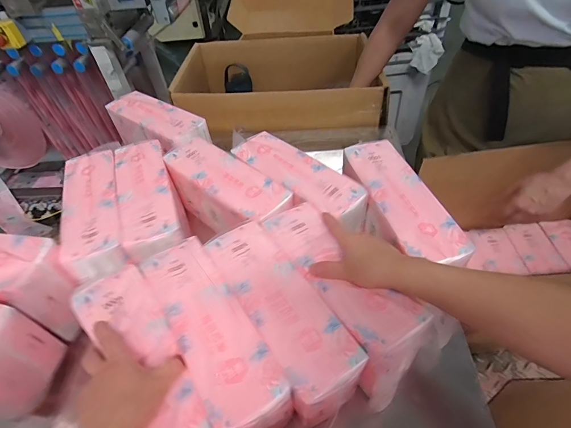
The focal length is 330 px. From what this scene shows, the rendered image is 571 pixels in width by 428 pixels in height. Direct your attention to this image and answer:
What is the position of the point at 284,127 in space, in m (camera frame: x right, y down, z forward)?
(-0.002, -0.228, 0.885)

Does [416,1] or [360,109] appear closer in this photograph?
[416,1]

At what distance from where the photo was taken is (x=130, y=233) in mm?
512

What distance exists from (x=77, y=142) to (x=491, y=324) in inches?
66.78

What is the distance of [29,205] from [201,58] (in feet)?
4.315

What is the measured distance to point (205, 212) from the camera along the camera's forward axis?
25.04 inches

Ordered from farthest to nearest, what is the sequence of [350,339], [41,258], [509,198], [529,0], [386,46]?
[386,46] → [509,198] → [529,0] → [41,258] → [350,339]

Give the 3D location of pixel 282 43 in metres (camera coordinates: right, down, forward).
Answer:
(-0.008, -0.548, 1.078)

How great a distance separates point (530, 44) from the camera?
22.41 inches

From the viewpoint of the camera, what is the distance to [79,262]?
0.486 meters

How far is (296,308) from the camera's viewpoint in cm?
40.6

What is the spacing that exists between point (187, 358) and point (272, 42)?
3.293ft

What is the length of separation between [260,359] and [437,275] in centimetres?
21.1

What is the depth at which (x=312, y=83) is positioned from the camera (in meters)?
1.154

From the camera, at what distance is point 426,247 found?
44.5 centimetres

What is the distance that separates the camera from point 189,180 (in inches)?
23.14

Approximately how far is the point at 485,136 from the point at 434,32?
3.492 ft

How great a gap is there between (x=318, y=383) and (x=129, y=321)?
23.4cm

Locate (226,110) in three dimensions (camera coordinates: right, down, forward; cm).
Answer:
(-15.1, -26.5, 86.1)

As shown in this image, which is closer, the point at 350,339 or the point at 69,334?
the point at 350,339

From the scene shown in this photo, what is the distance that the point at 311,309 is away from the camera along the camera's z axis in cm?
40.6

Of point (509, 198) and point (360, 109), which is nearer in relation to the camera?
point (509, 198)

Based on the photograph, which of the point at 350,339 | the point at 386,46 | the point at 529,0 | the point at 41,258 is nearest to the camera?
the point at 350,339
